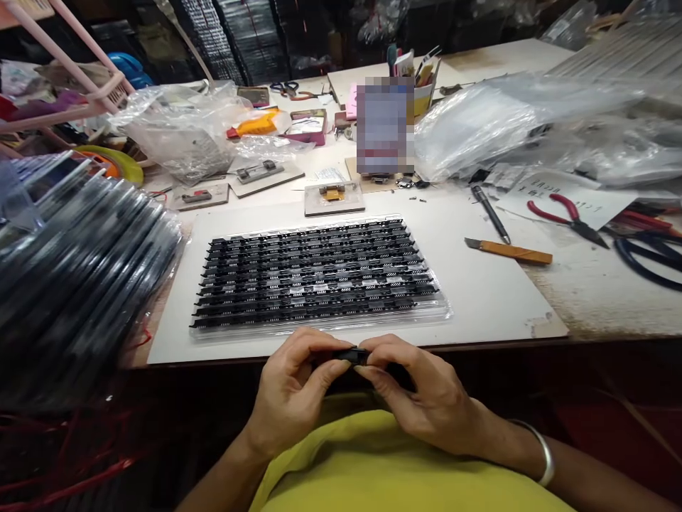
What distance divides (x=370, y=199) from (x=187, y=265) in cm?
34.2

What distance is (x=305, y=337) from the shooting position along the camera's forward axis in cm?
19.9

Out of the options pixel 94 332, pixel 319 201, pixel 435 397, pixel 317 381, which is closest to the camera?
pixel 435 397

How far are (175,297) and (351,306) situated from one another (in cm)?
25.7

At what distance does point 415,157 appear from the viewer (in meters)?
0.436

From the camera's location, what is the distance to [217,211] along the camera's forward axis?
16.28 inches

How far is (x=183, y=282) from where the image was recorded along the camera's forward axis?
309 mm

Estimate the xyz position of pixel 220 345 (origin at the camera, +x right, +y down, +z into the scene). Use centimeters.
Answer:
(-15.2, 15.0, 26.4)

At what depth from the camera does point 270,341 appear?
26.5cm

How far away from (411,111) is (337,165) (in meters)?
0.187

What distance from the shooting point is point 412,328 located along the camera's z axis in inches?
10.93

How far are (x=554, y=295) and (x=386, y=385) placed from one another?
264 millimetres

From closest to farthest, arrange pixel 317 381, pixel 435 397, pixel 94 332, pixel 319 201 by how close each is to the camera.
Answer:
pixel 435 397 < pixel 317 381 < pixel 94 332 < pixel 319 201

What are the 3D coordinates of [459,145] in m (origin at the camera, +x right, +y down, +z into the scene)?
(0.195, -0.248, 0.392)

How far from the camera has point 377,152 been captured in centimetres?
44.2

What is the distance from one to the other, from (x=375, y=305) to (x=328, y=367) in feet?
0.350

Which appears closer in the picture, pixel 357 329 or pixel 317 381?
pixel 317 381

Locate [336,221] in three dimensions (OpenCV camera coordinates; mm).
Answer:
(-9, -76, 362)

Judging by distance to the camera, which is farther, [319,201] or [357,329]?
[319,201]

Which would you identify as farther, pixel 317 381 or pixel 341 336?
pixel 341 336

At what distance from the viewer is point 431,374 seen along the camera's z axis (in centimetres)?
16.3

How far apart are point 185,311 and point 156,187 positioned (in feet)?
1.397

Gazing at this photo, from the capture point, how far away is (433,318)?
0.280 metres
